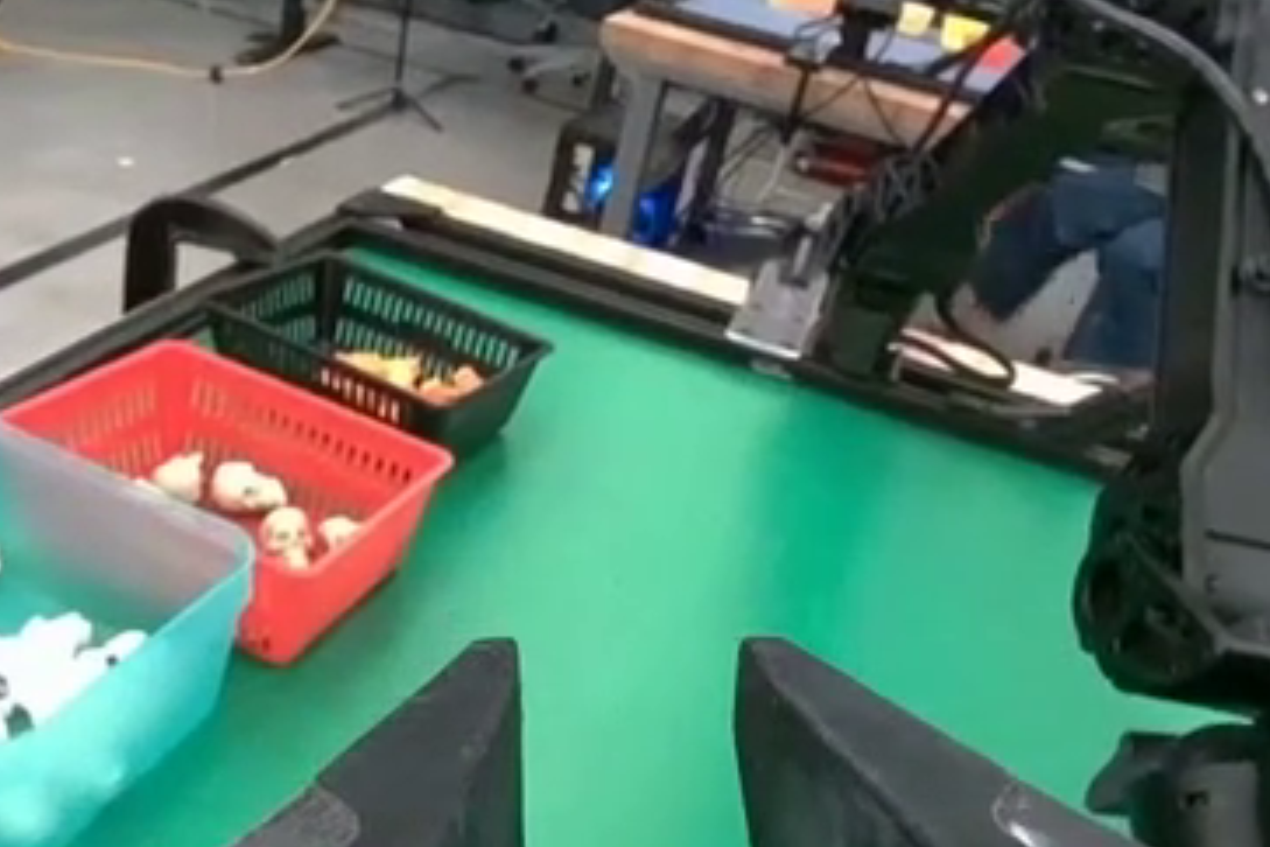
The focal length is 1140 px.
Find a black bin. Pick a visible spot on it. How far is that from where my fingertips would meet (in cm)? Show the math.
Where the fingertips would meet: pixel (630, 696), depth ≈ 11.0 cm
Black bin: pixel (323, 309), depth ≈ 65.7 cm
Ahead = object depth - fingertip depth = 65.7 - 11.0 = 54.7 cm
Right of the fingertips ≈ -12.7 cm
Down from the fingertips ≈ -12.8 cm
Straight-line distance = √(ahead² + right² + down²) = √(54.7² + (-12.7)² + (-12.8)²) = 57.6 cm
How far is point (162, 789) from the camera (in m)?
0.372
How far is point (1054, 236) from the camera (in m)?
2.402
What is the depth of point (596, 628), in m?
0.495
